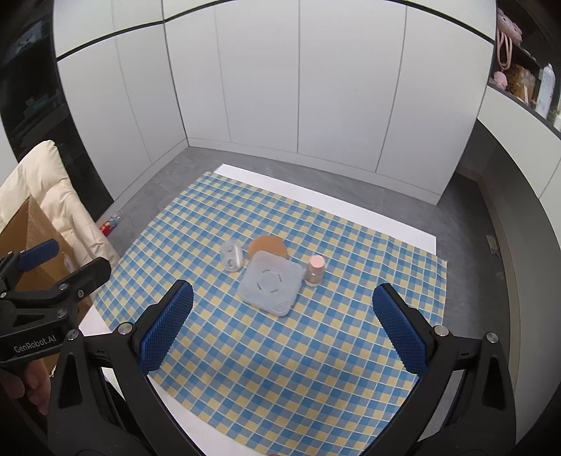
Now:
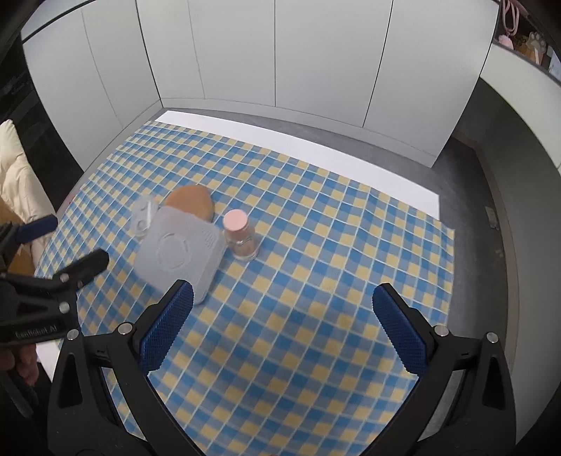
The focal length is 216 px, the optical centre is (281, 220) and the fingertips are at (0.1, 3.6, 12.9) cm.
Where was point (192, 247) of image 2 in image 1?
[285, 279]
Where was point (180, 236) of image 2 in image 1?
[275, 271]
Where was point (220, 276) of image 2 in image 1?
[298, 297]
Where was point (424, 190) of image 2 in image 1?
[425, 234]
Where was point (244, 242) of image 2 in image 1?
[317, 275]
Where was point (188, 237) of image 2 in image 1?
[281, 272]
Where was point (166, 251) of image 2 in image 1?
[265, 281]
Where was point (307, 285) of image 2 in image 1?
[353, 300]
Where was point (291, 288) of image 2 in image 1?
[344, 302]
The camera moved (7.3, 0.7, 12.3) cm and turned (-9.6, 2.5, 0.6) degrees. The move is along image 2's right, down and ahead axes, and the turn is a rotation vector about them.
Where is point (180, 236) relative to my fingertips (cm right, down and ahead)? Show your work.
Same point in image 1: (275, 271)
Lens distortion: too large to triangulate
Depth: about 18.7 cm
Right of the camera: about -9.4 cm
Down from the camera: about 1.5 cm
Offset = (right, down, depth) - fingertips = (-9.4, 1.5, 18.7) - (0.1, 3.6, 12.9) = (-9.5, -2.1, 5.8) cm
Between the fingers? no
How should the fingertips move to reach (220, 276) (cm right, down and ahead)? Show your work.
Same point in image 1: (298, 297)
Lens distortion: small
Without the rotation = (298, 297) rotated by (9.6, -2.5, -0.6) degrees = (289, 258)
Parallax in x = 289 - 220 = 69 px
Pixels from centre = 289 - 281 = 8 px
Depth = (focal length * move right - pixels from centre * move ahead) / parallax = (216 * 7.3 - 8 * 12.3) / 69 = (1576.8 - 98.4) / 69 = 1478.4 / 69 = 21.4 cm
Right of the camera: about -6.4 cm
Down from the camera: about 5.8 cm
Offset = (right, down, depth) - fingertips = (-6.4, 5.8, 21.4) - (0.1, 3.6, 12.9) = (-6.5, 2.2, 8.5) cm
Between the fingers? no
